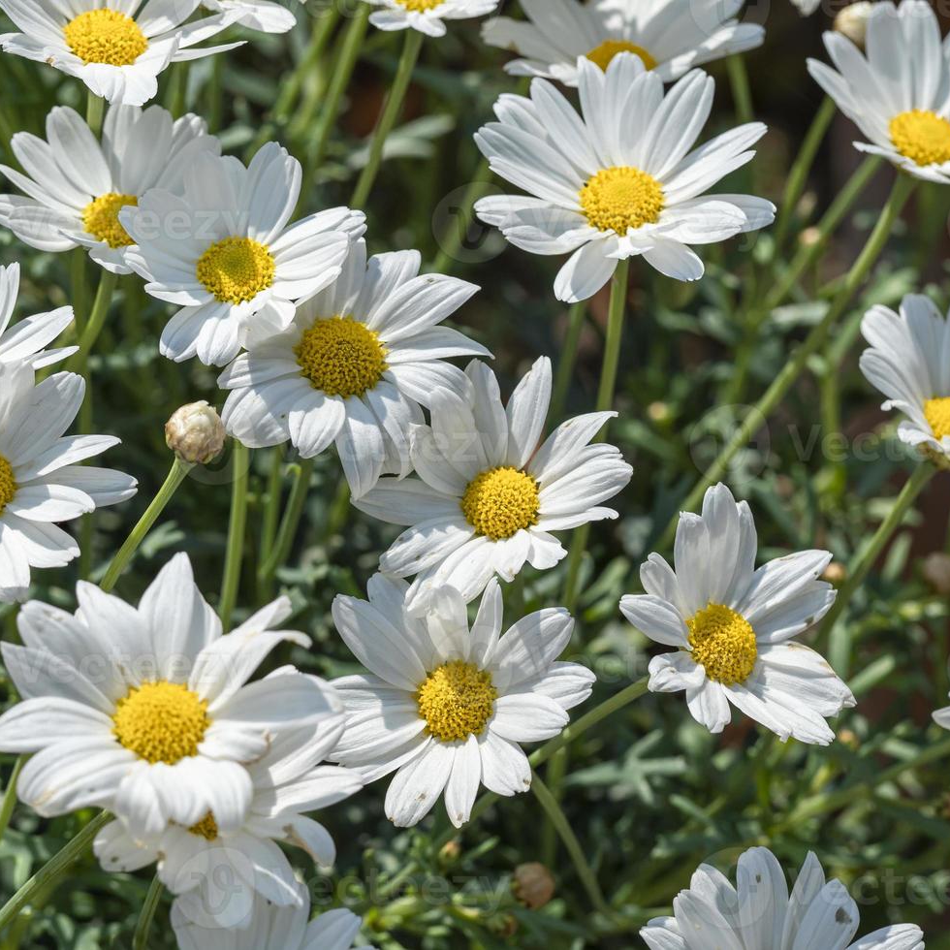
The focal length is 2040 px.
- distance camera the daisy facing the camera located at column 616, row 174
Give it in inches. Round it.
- 12 in from the camera.
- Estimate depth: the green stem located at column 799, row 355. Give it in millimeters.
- Approximately 333 mm.
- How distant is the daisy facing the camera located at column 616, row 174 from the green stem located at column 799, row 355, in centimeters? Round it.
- Roughly 5 cm.
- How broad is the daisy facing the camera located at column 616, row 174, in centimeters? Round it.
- Best guess: 4 cm.
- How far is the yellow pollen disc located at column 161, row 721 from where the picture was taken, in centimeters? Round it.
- Its depth is about 26 cm.
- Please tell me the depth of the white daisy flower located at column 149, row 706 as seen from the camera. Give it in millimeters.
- About 257 mm from the camera.
